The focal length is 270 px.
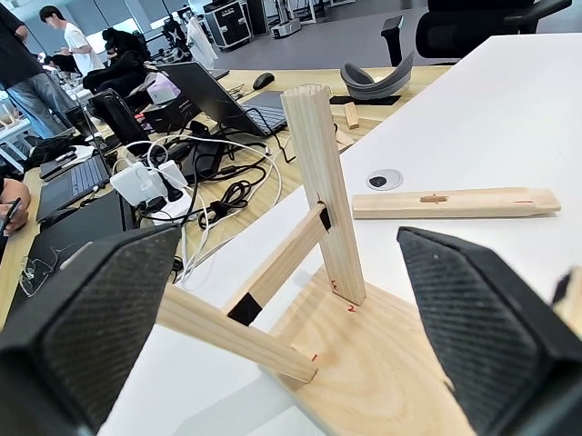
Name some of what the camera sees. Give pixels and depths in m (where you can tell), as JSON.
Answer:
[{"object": "laptop", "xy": [227, 95], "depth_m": 0.661}, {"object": "black office chair", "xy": [473, 19]}]

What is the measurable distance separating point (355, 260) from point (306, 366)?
0.11 m

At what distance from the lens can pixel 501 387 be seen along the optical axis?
5.4cm

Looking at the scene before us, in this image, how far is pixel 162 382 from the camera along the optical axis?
33.2 cm

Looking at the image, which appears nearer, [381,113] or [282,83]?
[381,113]

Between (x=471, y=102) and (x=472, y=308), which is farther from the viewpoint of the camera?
(x=471, y=102)

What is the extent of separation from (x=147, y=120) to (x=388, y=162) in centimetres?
98.5

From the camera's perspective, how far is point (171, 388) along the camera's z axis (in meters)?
0.32

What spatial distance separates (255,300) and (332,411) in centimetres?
12.9

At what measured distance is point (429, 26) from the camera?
1.32 m

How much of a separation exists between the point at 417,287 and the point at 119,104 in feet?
3.62

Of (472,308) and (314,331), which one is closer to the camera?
(472,308)

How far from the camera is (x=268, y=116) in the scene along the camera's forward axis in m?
0.82

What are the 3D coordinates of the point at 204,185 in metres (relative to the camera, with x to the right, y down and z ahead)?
(-0.205, -0.094, 0.665)

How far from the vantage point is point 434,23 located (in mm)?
1300

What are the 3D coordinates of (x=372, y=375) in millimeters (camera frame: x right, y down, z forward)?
(74, 134, 244)

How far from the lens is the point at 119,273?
0.213ft

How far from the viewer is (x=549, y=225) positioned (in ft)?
1.05
